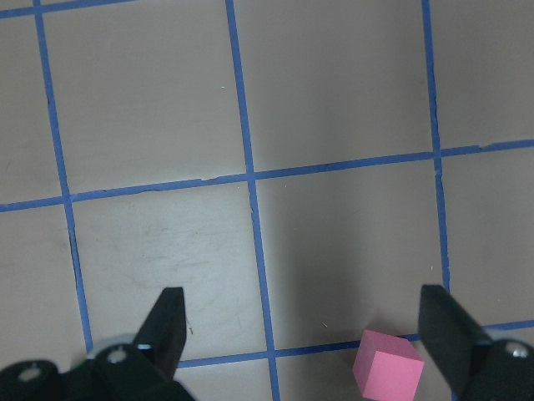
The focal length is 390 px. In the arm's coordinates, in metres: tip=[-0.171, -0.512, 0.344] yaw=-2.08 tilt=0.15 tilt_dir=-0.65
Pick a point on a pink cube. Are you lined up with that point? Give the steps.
Pink cube: at (388, 363)
Going straight down, the gripper lands at: (284, 213)
Error right in the image ≈ 0.117 m
Error up in the image ≈ -0.173 m
Image right, in the arm's axes = (cos(yaw), sin(yaw)) = (cos(-2.08), sin(-2.08)) = (-0.487, -0.873)
Image up, in the arm's axes = (-sin(yaw), cos(yaw)) = (0.873, -0.487)
Move = error right · image right + error up · image up = 0.117 · (-0.487, -0.873) + (-0.173) · (0.873, -0.487) = (-0.208, -0.018) m
New position = tip + move = (-0.171, -0.512) + (-0.208, -0.018) = (-0.379, -0.530) m
Distance to move = √((-0.208)² + (-0.018)²) = 0.209 m
Lined up (within 0.02 m)? 0.209 ≥ 0.02, so no
